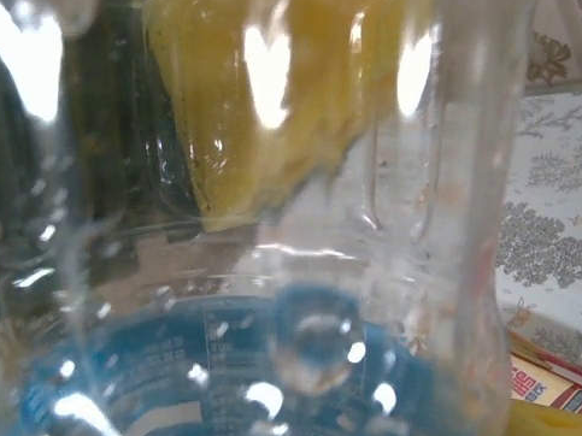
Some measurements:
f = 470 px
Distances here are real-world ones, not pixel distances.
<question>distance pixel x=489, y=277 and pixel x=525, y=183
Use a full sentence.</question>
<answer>Pixel x=489, y=277 and pixel x=525, y=183 sit about 11.1 cm from each other.</answer>
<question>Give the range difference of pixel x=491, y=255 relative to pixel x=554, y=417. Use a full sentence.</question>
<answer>Seen from the camera, pixel x=491, y=255 lies further off than pixel x=554, y=417 by about 36.7 cm.</answer>
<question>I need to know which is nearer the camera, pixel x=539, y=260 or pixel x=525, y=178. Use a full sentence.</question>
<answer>Pixel x=539, y=260 and pixel x=525, y=178 differ in depth, and the closer of them is pixel x=539, y=260.</answer>
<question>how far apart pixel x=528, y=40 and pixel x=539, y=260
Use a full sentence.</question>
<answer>The real-world distance between pixel x=528, y=40 and pixel x=539, y=260 is approximately 27.9 cm.</answer>
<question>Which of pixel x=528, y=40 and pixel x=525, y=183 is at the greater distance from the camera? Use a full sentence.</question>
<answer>Between pixel x=528, y=40 and pixel x=525, y=183, the object deeper in the scene is pixel x=528, y=40.</answer>
